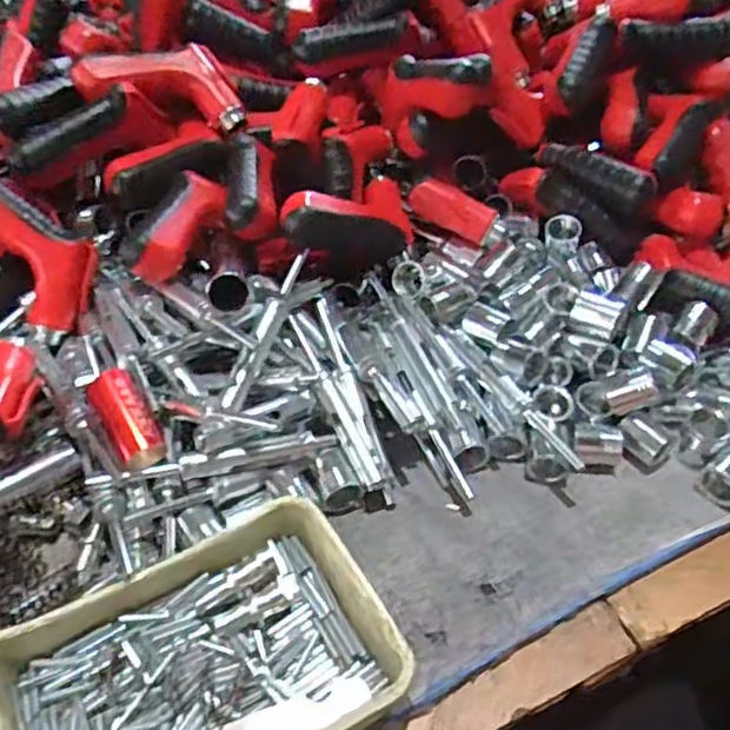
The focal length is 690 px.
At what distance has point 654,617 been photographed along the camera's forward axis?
16.49 inches

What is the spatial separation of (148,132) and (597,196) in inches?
15.03

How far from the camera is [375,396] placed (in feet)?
1.632

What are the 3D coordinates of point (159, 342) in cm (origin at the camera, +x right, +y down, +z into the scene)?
(-14.8, -1.7, 50.0)

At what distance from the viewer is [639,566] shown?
17.21 inches

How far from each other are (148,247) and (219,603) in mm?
244

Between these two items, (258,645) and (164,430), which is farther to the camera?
(164,430)

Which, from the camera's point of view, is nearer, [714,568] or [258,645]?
[258,645]

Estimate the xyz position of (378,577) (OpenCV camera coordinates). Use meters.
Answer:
(0.008, 0.132, 0.430)

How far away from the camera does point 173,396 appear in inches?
18.84

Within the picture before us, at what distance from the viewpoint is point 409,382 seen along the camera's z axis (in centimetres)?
50.5

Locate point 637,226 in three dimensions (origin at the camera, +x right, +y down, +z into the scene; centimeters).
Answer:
(23.6, -12.0, 60.0)

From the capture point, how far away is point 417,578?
43.4 centimetres

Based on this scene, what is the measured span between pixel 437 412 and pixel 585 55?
0.359 m

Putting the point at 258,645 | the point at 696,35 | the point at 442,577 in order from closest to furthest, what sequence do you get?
the point at 258,645
the point at 442,577
the point at 696,35

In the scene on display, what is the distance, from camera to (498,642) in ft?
1.325

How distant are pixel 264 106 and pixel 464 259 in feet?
0.740

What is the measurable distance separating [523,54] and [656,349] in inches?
12.21

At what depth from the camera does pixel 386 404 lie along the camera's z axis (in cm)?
49.3

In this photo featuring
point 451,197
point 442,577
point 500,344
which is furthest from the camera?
point 451,197

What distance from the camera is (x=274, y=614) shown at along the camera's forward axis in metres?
0.396

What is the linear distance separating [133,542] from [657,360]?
383mm
